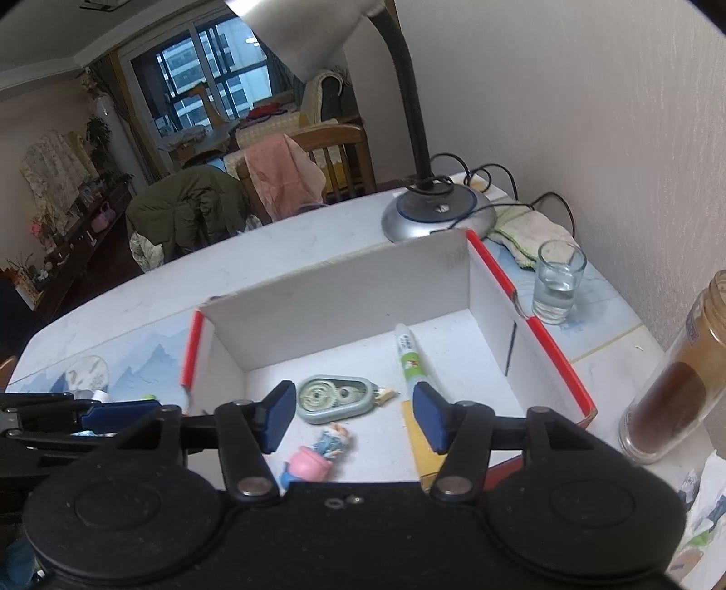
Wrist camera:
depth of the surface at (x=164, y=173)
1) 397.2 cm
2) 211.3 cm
1
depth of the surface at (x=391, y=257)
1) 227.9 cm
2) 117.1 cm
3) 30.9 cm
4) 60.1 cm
3
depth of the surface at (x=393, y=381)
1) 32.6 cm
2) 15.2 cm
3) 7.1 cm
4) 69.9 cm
1
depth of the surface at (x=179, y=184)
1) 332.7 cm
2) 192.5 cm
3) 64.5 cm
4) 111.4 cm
4
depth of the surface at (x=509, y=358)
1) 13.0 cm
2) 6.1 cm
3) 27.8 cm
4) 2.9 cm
3
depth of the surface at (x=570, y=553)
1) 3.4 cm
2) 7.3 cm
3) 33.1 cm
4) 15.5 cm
1
